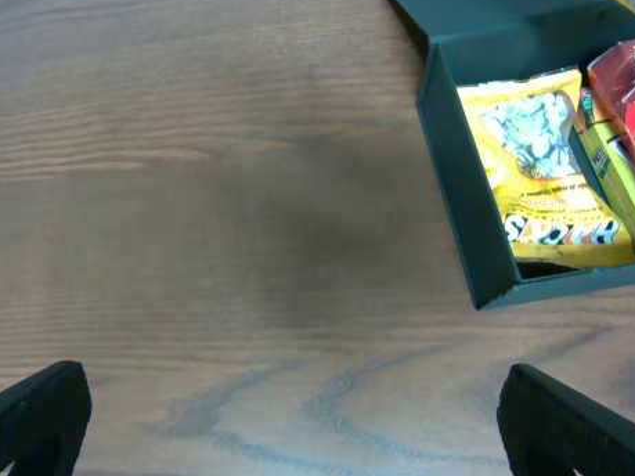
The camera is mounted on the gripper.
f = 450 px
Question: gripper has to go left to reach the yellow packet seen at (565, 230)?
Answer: No

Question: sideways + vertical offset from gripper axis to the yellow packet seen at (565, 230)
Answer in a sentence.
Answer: It's 19 centimetres to the right and 6 centimetres down in the gripper's frame.

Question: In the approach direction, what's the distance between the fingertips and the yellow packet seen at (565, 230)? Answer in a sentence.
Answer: Along where the gripper points, the separation between its tips and the yellow packet seen at (565, 230) is 20 centimetres.

